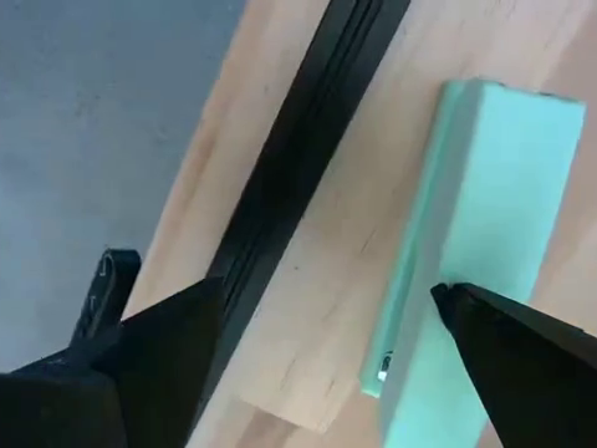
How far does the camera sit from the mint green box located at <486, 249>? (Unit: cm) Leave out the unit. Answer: 9.9
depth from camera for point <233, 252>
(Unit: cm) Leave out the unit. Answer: 13.7
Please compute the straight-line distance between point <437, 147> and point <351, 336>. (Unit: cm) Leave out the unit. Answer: 7.4
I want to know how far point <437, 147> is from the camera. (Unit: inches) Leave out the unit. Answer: 4.8
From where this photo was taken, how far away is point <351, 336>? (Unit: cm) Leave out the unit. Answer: 14.8
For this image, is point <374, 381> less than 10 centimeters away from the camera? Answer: No
